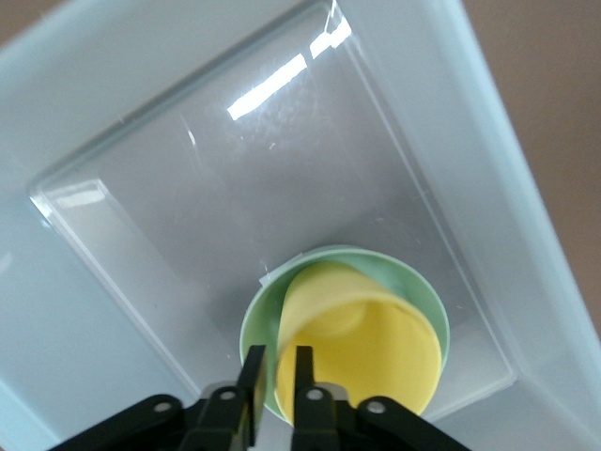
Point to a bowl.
(258, 319)
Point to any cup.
(366, 338)
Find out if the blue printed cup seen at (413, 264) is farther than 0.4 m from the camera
I don't see the blue printed cup anywhere in the frame.
